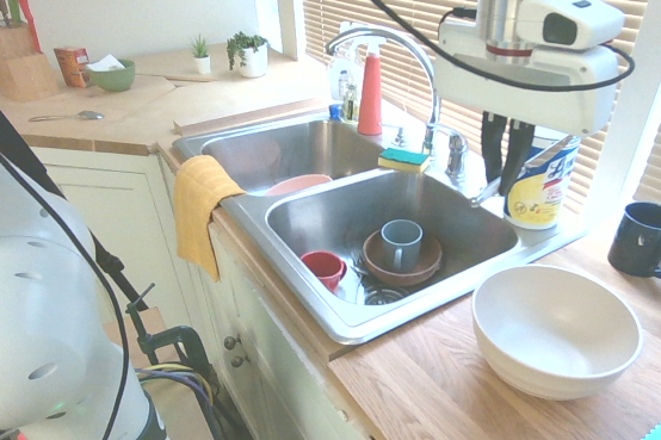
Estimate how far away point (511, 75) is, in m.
0.460
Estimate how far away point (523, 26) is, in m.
0.406
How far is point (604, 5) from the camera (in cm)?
39.3
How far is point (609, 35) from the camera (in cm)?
37.6
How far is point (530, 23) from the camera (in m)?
0.401
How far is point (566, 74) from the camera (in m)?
0.421
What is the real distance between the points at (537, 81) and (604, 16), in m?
0.077
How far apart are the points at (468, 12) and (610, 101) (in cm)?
17.7
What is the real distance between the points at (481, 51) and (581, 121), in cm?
12.5
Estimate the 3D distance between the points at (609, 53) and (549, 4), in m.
0.064
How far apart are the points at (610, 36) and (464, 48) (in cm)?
14.9
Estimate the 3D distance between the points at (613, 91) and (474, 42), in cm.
14.8
